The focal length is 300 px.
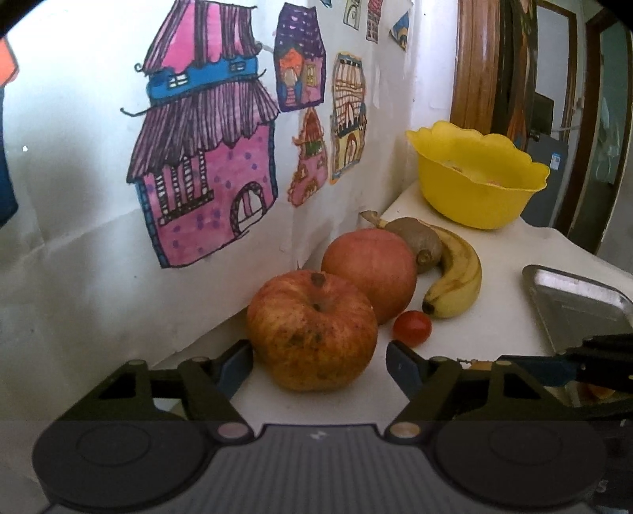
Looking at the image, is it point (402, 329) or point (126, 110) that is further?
point (402, 329)

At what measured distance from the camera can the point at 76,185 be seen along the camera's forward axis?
60 mm

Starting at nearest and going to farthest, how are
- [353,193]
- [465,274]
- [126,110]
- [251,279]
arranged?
[126,110], [251,279], [465,274], [353,193]

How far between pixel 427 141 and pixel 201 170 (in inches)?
15.94

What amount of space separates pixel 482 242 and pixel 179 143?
35.3cm

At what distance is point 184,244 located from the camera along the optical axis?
10.6 centimetres

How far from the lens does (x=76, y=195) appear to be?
62mm

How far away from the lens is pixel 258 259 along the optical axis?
0.15m

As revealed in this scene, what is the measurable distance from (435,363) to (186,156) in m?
0.12

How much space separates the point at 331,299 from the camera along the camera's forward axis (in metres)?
0.14

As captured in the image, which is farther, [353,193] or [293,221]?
[353,193]

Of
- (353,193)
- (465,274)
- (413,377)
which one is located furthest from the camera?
(353,193)

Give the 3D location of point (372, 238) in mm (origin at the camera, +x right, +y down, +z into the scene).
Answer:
(34, -23, 190)

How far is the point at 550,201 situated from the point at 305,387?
2.04 meters

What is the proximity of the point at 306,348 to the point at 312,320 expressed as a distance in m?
0.01

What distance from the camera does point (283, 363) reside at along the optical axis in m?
0.12

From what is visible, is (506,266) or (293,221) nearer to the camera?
(293,221)

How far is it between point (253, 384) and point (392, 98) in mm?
346

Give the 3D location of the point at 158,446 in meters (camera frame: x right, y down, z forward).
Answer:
(-0.035, 0.037, 0.048)

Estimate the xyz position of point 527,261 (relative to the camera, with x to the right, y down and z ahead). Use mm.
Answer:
(262, -14, 302)

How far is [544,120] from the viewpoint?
1.44 m

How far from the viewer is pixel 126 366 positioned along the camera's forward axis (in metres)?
0.08

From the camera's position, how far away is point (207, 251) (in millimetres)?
118
